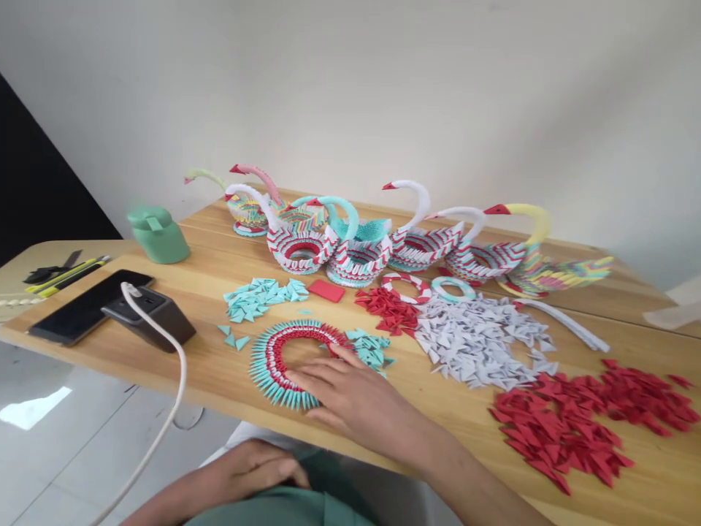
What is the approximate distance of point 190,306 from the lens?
1.111 ft

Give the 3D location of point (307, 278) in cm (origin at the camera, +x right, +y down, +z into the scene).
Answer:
(-8.7, 4.1, 45.3)

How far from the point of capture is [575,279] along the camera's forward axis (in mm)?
525

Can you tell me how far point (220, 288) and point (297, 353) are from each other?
7.92 inches

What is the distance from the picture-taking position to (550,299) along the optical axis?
0.574 m

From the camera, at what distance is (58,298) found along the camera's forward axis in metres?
0.289

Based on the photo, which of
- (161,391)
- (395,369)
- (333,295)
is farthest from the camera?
(333,295)

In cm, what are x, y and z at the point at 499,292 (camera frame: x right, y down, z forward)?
(29.8, 8.1, 55.0)

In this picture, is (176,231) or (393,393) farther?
(176,231)

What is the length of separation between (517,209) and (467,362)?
1.195ft

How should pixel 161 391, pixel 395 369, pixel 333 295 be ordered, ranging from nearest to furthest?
pixel 161 391, pixel 395 369, pixel 333 295

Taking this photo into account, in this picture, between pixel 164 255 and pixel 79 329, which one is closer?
pixel 79 329

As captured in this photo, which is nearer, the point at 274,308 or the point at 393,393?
the point at 393,393

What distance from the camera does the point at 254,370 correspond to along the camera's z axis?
0.949 feet

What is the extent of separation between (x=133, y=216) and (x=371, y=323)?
0.462 metres

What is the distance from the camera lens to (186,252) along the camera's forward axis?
421 millimetres

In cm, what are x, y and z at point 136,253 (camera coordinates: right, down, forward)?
(-45.9, -2.6, 41.2)

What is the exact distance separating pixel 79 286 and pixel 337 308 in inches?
17.98

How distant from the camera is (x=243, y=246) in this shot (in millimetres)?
496

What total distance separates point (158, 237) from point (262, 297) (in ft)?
0.750

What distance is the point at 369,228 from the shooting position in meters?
0.564

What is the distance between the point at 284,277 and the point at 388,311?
0.209 meters

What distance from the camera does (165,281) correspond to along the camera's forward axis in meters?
0.367
